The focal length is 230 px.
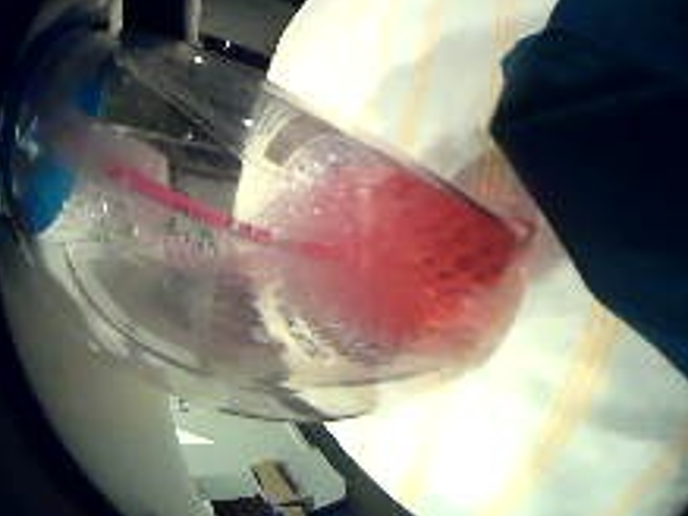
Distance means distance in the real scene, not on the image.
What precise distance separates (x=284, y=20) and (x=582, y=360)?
2.887m

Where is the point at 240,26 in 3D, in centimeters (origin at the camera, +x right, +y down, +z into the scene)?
(-118.7, -197.6, 153.6)

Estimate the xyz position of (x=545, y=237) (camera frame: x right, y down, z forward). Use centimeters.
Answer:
(8.1, -0.5, 7.4)

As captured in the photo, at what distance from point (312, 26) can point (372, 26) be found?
425 mm

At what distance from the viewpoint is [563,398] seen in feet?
0.220

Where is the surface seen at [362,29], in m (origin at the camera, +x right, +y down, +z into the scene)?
(0.001, -0.277, 0.213)

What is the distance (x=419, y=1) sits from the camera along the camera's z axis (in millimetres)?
128

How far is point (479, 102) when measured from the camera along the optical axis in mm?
95

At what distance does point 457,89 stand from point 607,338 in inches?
5.98

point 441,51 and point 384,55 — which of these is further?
point 384,55

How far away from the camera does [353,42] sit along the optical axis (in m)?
0.230

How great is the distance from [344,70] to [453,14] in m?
0.169

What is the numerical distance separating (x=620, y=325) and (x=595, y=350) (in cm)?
1.4

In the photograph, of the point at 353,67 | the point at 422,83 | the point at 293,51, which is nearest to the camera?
the point at 422,83

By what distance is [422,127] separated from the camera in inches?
5.21

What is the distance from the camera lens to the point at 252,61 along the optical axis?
2241 mm

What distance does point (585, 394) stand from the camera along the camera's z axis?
5.9 centimetres

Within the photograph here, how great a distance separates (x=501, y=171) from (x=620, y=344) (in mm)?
94

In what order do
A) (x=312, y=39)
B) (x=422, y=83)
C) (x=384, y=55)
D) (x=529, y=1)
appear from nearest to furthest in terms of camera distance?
(x=529, y=1), (x=422, y=83), (x=384, y=55), (x=312, y=39)

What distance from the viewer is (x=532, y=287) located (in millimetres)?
80

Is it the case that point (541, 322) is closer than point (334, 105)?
Yes

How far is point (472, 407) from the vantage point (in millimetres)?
108

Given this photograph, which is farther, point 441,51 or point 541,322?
point 441,51
